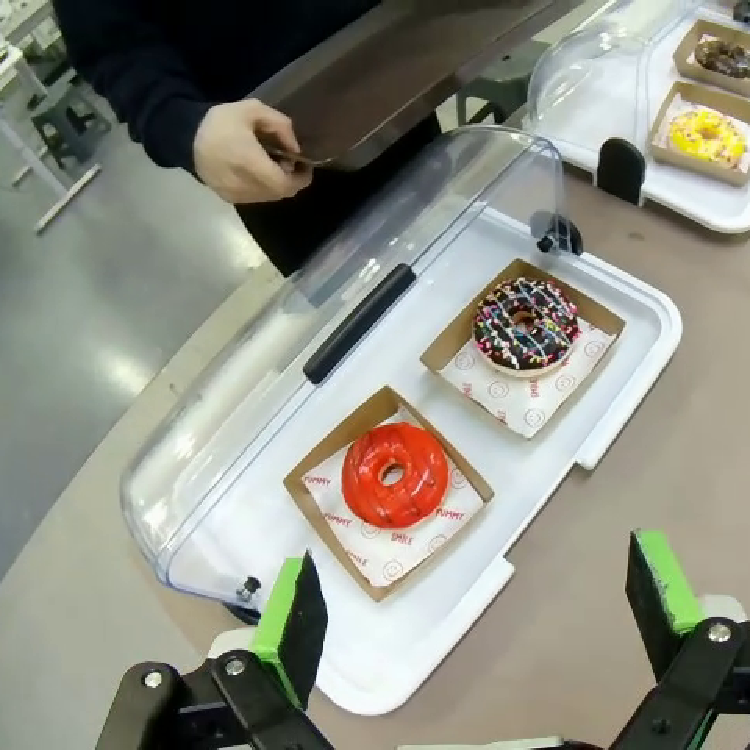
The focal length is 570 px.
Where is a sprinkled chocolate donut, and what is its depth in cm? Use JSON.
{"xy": [525, 321], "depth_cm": 52.4}
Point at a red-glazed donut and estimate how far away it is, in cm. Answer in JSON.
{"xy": [392, 449], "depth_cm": 46.5}
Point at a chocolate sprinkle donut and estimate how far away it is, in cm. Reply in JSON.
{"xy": [722, 58], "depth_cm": 62.5}
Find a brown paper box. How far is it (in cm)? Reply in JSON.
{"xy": [386, 402], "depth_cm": 50.0}
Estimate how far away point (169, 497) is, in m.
0.33
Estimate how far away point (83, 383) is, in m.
1.86
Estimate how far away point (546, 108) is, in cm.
63.6
